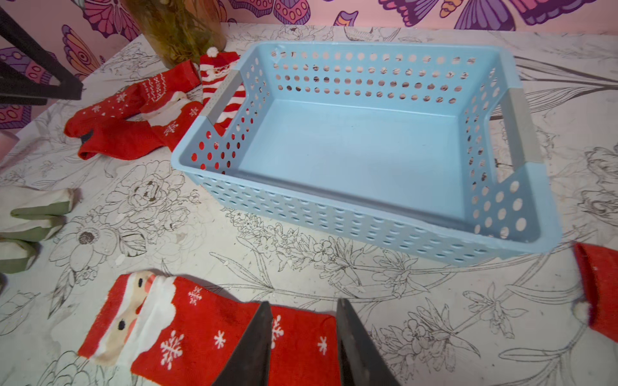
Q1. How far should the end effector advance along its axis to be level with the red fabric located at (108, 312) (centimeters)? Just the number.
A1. 7.6

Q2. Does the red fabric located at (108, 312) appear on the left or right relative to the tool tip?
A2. left

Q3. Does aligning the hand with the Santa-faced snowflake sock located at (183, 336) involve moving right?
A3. No.

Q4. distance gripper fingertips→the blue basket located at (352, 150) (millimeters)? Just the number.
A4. 222

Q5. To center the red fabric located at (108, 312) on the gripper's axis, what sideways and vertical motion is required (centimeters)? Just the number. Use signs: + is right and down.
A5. -19.3, 10.8

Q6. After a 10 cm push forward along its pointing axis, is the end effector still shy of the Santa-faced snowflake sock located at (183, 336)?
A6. No.

